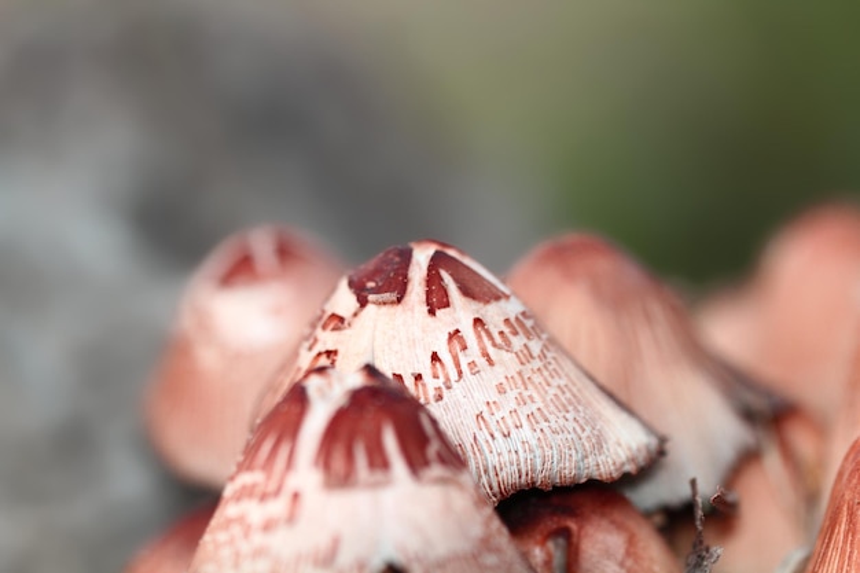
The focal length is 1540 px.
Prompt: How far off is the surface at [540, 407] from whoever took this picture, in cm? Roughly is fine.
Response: The surface at [540, 407] sits about 10 centimeters away.

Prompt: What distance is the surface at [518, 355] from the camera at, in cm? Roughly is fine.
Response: It's about 10 centimeters away.

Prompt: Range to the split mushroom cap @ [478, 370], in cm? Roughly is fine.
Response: Around 10 centimeters.

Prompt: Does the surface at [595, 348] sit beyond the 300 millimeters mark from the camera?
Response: no

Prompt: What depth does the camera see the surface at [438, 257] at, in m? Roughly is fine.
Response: It's about 0.10 meters away.

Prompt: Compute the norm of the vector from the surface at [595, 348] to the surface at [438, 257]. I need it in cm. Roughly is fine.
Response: Looks like 2 centimeters.

